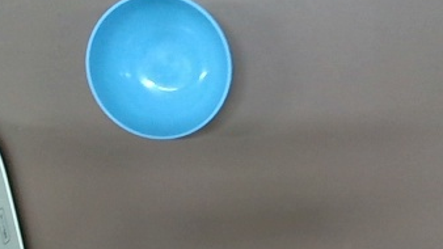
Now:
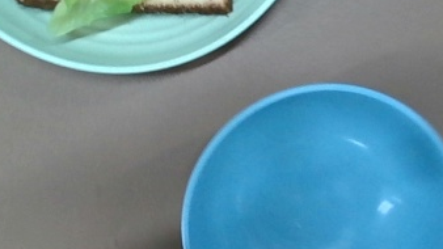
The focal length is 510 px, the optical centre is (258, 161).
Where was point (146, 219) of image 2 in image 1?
[79, 40]
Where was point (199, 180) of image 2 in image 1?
[107, 20]
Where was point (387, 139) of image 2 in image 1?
[212, 41]
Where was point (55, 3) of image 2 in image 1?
out of view
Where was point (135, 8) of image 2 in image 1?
out of view
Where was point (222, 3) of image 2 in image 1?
out of view
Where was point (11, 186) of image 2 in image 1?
out of view
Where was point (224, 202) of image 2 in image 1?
[119, 41]
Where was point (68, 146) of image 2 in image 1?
out of view
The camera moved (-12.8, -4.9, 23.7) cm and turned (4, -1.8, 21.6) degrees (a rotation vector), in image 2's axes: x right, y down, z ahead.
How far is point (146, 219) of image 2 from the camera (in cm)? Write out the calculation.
In image 1: (79, 40)
Lens distortion: small
Without the rotation = (79, 40) rotated by (-4, 1.8, -21.6) degrees = (73, 147)
Shift in x = 73 - 146 = -73 px
Pixels from centre = 73 - 258 = -185 px
Depth = (focal length * move right - pixels from centre * move ahead) / shift = (510 * (-12.8) - (-185) * 23.7) / (-73) = (-6528 - (-4384.5)) / (-73) = -2143.5 / (-73) = 29.4 cm
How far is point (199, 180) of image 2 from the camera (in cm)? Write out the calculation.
In image 1: (107, 20)
Lens distortion: small
Without the rotation = (107, 20) rotated by (-4, 1.8, -21.6) degrees = (92, 119)
Shift in x = 92 - 199 = -107 px
Pixels from centre = 92 - 258 = -166 px
Depth = (focal length * move right - pixels from centre * move ahead) / shift = (510 * (-12.8) - (-166) * 23.7) / (-107) = (-6528 - (-3934.2)) / (-107) = -2593.8 / (-107) = 24.2 cm
